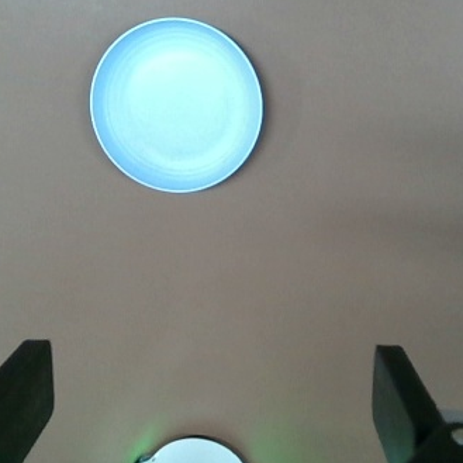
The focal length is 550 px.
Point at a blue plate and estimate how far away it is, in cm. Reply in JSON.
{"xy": [176, 94], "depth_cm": 63.0}
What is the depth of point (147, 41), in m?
0.618
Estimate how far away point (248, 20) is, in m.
0.614
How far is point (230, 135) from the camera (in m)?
0.632
